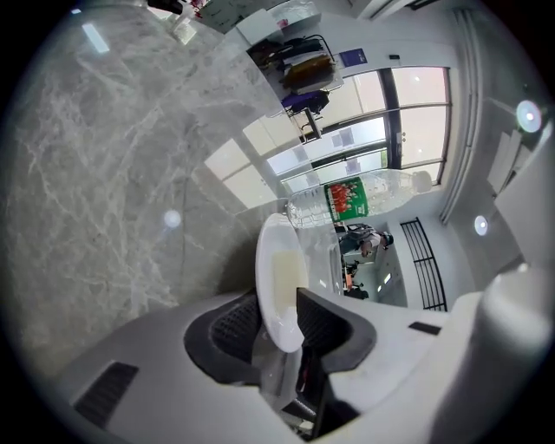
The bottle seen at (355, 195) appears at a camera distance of 178 mm.
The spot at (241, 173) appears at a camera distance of 148 mm.
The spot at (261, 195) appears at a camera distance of 176 mm.
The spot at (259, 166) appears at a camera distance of 186 mm.
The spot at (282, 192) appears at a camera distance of 235 mm.
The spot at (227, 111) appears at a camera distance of 140 mm.
